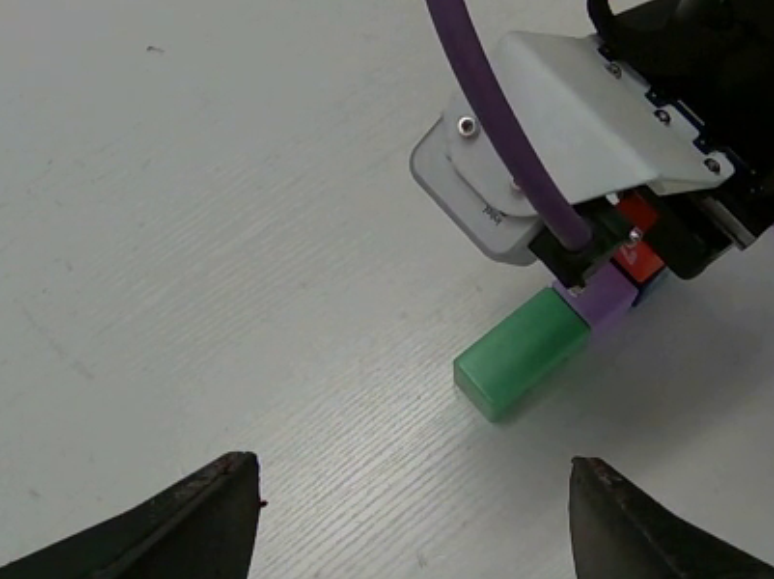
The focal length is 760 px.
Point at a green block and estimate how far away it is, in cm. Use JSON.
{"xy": [543, 332], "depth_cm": 35.1}
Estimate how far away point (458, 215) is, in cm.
20.3
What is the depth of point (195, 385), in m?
0.38
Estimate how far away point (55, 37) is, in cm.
44.4
